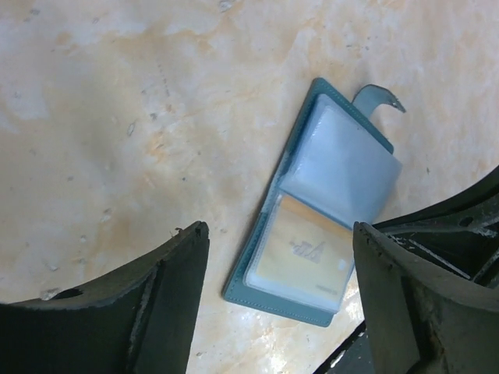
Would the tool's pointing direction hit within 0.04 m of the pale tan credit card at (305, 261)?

No

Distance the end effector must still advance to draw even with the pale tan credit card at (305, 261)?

Roughly 2.8 cm

